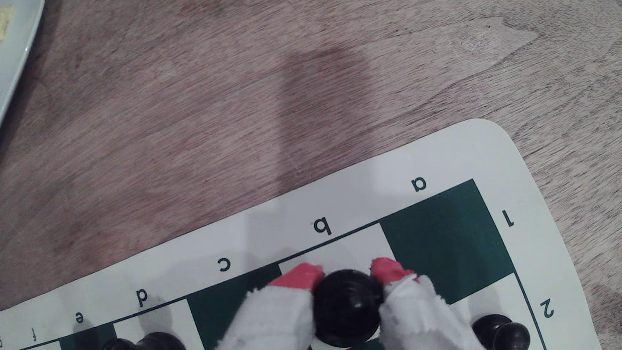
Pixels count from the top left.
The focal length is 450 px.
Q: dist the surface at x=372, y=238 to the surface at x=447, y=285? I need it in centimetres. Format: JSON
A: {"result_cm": 3.1}
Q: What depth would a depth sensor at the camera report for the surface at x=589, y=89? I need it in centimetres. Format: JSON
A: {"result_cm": 15.6}
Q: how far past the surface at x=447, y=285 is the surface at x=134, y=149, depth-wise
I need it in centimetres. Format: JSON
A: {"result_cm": 3.9}
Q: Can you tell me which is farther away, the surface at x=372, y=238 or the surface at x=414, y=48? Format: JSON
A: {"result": "surface at x=414, y=48"}
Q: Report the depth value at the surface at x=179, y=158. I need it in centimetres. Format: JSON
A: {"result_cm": 17.3}
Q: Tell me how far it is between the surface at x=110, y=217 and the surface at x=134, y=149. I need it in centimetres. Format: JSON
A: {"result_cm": 3.1}
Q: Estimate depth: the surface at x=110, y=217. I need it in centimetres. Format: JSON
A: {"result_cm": 17.0}
